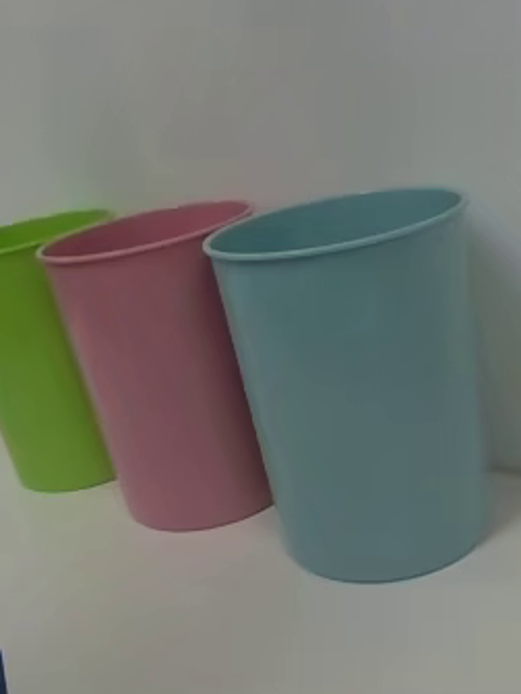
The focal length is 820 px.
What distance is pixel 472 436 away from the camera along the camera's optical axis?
1.698 feet

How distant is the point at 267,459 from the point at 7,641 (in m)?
0.214

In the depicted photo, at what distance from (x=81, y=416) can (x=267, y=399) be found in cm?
26.5

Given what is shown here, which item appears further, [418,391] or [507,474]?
[507,474]

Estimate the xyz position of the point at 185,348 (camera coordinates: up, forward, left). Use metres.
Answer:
(-0.002, 0.584, 0.053)

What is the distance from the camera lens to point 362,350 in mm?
467

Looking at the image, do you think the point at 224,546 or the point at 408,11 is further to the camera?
the point at 224,546

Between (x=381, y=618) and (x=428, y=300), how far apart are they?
7.64 inches

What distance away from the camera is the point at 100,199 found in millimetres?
797

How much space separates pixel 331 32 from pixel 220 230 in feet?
0.529

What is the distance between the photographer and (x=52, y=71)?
769mm

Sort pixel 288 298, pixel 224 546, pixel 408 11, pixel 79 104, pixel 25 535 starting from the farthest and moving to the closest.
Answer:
1. pixel 79 104
2. pixel 25 535
3. pixel 224 546
4. pixel 408 11
5. pixel 288 298

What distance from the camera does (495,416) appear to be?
0.610 m

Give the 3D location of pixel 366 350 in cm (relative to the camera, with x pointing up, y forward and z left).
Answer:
(-0.3, 46.7, -6.1)

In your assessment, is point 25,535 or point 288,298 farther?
point 25,535

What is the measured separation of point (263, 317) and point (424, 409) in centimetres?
11.1

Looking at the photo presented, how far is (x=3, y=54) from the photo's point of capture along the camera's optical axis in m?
0.804

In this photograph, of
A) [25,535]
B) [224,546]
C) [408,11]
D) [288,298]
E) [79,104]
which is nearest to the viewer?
[288,298]

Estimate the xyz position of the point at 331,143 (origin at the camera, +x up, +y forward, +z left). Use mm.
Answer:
(148, 612, -53)

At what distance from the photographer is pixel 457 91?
0.539 metres

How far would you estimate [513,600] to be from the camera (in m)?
0.472

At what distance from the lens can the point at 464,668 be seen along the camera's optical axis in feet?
1.400

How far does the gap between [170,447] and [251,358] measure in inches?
5.56
